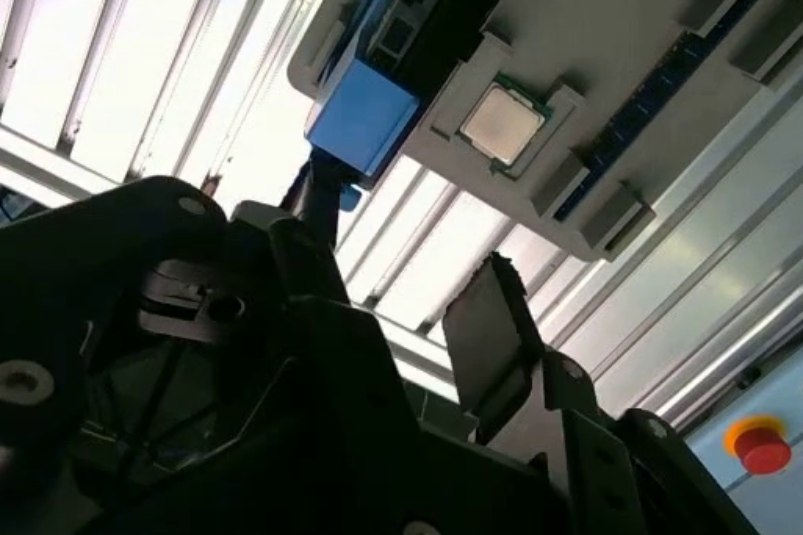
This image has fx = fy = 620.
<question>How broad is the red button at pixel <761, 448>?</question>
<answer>roughly 0.027 metres</answer>
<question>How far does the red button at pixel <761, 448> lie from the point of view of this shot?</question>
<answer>roughly 0.380 metres</answer>
